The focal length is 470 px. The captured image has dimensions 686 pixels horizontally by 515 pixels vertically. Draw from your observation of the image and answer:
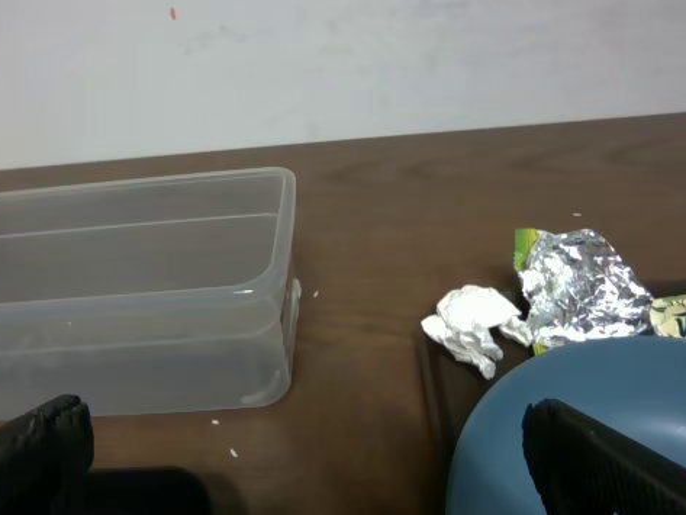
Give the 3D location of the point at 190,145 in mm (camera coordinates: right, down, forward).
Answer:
(-199, -146, 601)

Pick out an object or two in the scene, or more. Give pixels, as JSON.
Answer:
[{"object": "clear tub", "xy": [71, 302]}]

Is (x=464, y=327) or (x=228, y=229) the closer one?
(x=464, y=327)

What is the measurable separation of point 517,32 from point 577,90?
0.10 metres

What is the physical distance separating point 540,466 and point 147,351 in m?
0.21

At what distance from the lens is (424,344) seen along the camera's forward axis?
1.017 ft

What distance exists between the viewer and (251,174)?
0.31 meters

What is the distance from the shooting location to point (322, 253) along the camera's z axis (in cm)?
40.4

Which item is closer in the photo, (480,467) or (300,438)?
(480,467)

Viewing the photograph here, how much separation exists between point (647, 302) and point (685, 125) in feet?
1.24

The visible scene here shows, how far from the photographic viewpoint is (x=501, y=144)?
0.55 meters

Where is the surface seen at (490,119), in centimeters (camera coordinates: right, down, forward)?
(17.6, -16.5, 57.9)

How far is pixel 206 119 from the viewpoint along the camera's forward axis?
1.908 feet

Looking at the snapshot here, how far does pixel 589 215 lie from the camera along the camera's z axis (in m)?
0.42

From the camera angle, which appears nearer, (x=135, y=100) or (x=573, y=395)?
(x=573, y=395)

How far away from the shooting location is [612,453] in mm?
75

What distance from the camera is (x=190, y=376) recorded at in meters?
0.26

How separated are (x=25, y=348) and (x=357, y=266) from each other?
0.778ft
